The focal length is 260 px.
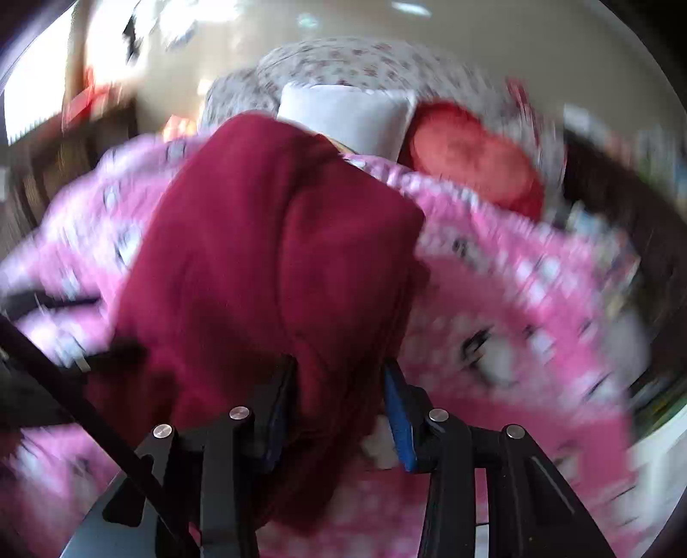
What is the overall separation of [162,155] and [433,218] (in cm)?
43.1

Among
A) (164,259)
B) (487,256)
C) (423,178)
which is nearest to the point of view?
(164,259)

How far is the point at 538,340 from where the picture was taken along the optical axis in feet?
0.675

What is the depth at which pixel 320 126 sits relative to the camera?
59.6 cm

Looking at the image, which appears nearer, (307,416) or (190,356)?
(307,416)

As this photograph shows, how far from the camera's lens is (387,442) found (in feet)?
0.445

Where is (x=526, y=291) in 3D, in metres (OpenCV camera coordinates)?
(0.214, -0.005, 0.245)

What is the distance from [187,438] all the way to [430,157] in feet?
2.430

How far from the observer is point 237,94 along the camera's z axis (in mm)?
697

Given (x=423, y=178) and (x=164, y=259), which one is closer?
(x=164, y=259)

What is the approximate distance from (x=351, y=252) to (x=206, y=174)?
114 mm

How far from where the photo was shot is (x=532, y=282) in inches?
9.63

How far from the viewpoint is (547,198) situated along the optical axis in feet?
1.832

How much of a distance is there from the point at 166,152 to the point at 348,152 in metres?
0.410

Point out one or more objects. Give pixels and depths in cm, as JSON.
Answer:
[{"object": "red heart-shaped cushion", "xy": [473, 159], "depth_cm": 54.6}]

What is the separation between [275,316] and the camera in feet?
0.389

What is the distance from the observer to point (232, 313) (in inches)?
4.77

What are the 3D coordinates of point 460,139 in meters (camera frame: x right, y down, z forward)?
(0.334, -0.427, 0.572)
